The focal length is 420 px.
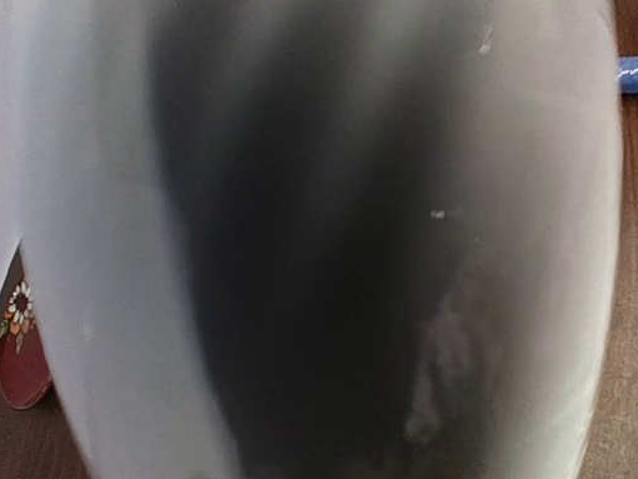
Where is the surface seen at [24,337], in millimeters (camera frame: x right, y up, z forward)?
(-331, -104, 383)

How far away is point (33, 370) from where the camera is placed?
1.166 ft

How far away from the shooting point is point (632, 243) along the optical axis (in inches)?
8.04

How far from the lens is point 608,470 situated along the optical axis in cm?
16.2

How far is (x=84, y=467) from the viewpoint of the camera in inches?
11.58

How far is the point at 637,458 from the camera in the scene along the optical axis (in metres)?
0.16

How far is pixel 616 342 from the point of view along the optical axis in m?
0.19

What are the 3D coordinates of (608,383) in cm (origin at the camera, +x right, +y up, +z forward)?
(15.7, -7.8, 18.1)

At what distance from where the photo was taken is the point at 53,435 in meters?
0.32

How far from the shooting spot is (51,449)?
317 millimetres

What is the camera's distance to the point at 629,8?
0.877ft
